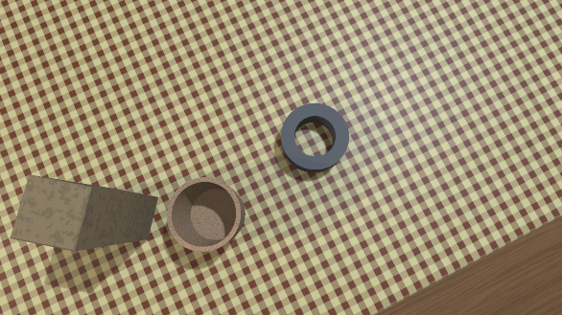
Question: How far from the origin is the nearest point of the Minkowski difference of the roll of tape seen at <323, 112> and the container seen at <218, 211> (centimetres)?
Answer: 4.8cm

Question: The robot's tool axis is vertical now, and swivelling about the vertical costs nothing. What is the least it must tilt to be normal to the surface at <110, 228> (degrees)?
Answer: 90°

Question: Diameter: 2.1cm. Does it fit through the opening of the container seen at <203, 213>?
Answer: yes

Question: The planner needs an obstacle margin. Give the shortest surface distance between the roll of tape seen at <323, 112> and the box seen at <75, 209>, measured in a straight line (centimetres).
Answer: 10.7cm

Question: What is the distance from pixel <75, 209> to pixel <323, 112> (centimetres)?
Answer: 17.7cm

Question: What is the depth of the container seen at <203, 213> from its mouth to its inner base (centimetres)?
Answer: 3.9cm

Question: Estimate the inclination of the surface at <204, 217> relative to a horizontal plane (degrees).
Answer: 0°

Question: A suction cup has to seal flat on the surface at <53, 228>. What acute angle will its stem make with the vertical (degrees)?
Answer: 0°

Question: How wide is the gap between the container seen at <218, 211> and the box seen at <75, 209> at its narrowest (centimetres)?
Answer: 2.4cm

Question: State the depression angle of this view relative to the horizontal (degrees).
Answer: 80°

